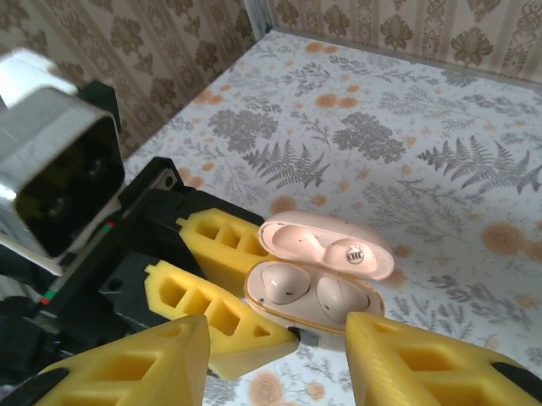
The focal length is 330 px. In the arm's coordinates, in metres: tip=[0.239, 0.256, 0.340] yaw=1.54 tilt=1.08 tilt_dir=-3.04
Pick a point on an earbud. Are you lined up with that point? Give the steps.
Earbud: at (286, 282)
Spot straight below the gripper: below the image
Gap right in the image ~ -0.001 m
Gap up in the image ~ 0.021 m
Image right, in the arm's axes = (cos(yaw), sin(yaw)) = (cos(1.54), sin(1.54)) = (0.031, 1.000)
Image up, in the arm's axes = (-sin(yaw), cos(yaw)) = (-1.000, 0.031)
Move = gap right * image right + gap up * image up = -0.001 * (0.031, 1.000) + 0.021 * (-1.000, 0.031) = (-0.021, 0.000) m
New position = tip + move = (0.239, 0.256) + (-0.021, 0.000) = (0.218, 0.256) m
Distance to move = sqrt((-0.021)**2 + 0.000**2) = 0.021 m
Lined up (within 0.02 m)? 0.021 >= 0.02, so no
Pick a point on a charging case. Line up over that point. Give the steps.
Charging case: at (317, 245)
Spot straight below the gripper: below the image
Gap right in the image ~ 0.012 m
Gap up in the image ~ 0.036 m
Image right, in the arm's axes = (cos(yaw), sin(yaw)) = (cos(1.54), sin(1.54)) = (0.031, 1.000)
Image up, in the arm's axes = (-sin(yaw), cos(yaw)) = (-1.000, 0.031)
Move = gap right * image right + gap up * image up = 0.012 * (0.031, 1.000) + 0.036 * (-1.000, 0.031) = (-0.036, 0.013) m
New position = tip + move = (0.239, 0.256) + (-0.036, 0.013) = (0.203, 0.269) m
Distance to move = sqrt((-0.036)**2 + 0.013**2) = 0.038 m
Lined up before the move (within 0.02 m)? 0.038 >= 0.02, so no
